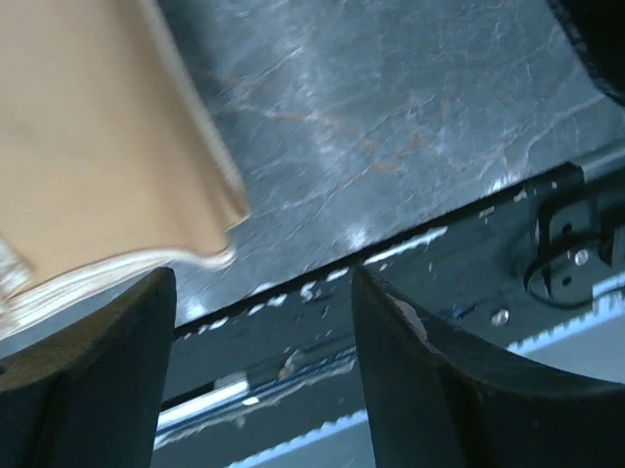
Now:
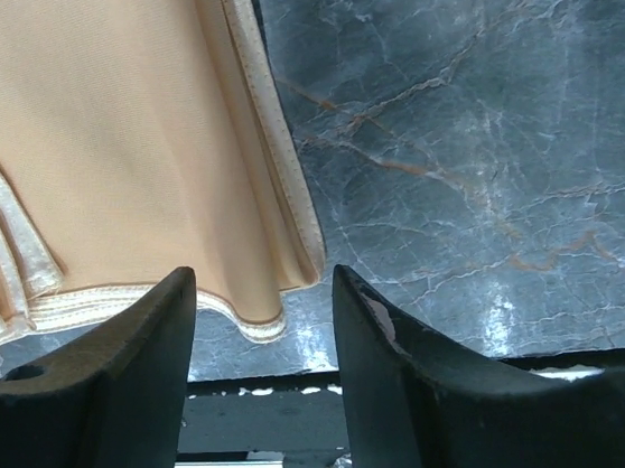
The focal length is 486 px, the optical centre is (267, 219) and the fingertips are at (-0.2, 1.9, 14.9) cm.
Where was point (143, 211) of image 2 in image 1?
[99, 196]
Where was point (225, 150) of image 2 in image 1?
[163, 130]
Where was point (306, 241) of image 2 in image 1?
[233, 187]
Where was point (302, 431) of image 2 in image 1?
[255, 346]
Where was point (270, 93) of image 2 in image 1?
[186, 80]
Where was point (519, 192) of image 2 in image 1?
[368, 116]
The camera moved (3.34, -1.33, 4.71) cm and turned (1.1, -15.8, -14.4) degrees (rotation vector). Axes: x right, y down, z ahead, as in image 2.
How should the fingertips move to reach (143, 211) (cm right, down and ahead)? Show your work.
Match in image 1: (99, 196)
Lens distortion: small
Corrected for the turn = (99, 196) rotated by (-1.1, 15.8, 14.4) degrees = (247, 184)
Shift in x = 247 - 143 = 104 px
Pixels from centre = 247 - 267 = -20 px
Depth = (focal length * move right - pixels from centre * move ahead) / shift = (486 * 3.34 - (-20) * 4.71) / 104 = (1623.24 - (-94.2)) / 104 = 1717.44 / 104 = 16.5 cm
Right of the camera = (x - centre x) * depth / focal length = (143 - 267) * 16.5 / 486 = -4.2 cm
Down from the camera = (y - centre y) * depth / focal length = (211 - 219) * 16.5 / 486 = -0.3 cm
From the fingertips = (right, down, depth) - fingertips = (-4.2, -0.3, 16.5) - (-0.2, 1.9, 14.9) = (-4.0, -2.2, 1.6) cm
Is that point where the fingertips would close? no
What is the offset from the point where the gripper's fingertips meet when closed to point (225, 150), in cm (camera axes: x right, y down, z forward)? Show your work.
Match in image 1: (163, 130)
Lens distortion: small
Corrected for the turn = (163, 130) rotated by (-1.1, 15.8, 14.4) degrees = (321, 135)
Shift in x = 321 - 225 = 96 px
Pixels from centre = 321 - 267 = 54 px
Depth = (focal length * move right - pixels from centre * move ahead) / shift = (486 * 3.34 - 54 * 4.71) / 96 = (1623.24 - 254.34) / 96 = 1368.9 / 96 = 14.3 cm
Right of the camera = (x - centre x) * depth / focal length = (225 - 267) * 14.3 / 486 = -1.2 cm
Down from the camera = (y - centre y) * depth / focal length = (150 - 219) * 14.3 / 486 = -2.0 cm
From the fingertips = (right, down, depth) - fingertips = (-1.2, -2.0, 14.3) - (-0.2, 1.9, 14.9) = (-1.0, -3.9, -0.6) cm
Is that point where the fingertips would close? no
